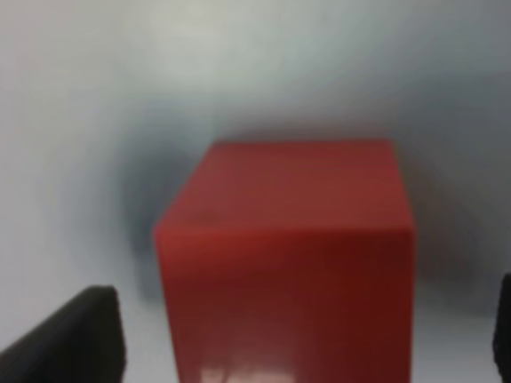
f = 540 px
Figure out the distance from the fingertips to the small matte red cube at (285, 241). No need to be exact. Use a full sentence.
The distance separating the small matte red cube at (285, 241) from the fingertips is 4 centimetres.

